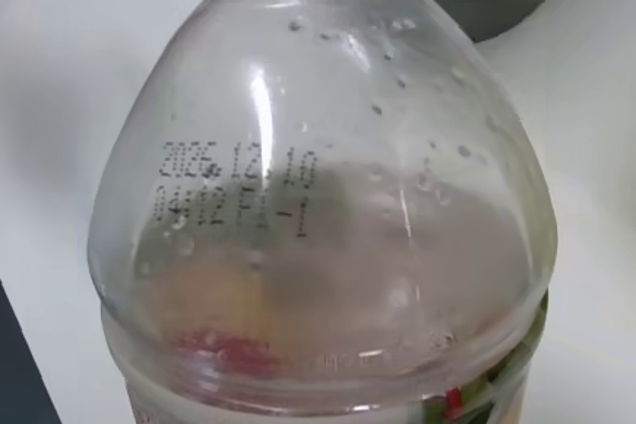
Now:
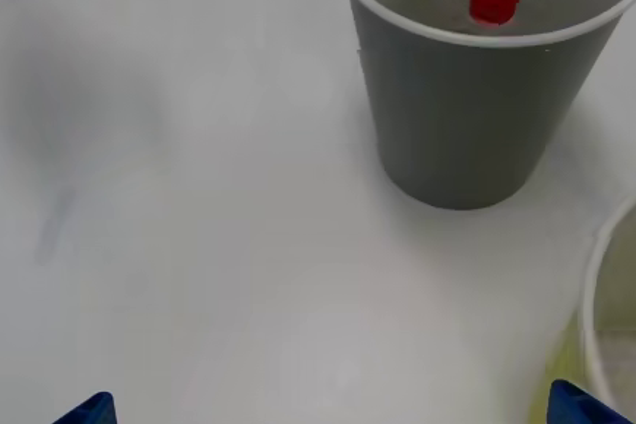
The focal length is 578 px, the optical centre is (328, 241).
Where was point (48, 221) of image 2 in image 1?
[86, 252]
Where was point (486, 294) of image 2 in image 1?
[562, 130]
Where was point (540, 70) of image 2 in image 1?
out of view
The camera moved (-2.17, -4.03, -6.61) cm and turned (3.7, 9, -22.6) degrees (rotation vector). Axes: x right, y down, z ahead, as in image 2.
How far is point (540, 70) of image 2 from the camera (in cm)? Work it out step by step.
Same point in image 1: out of view, so can't triangulate
Depth by eye: about 34.2 cm
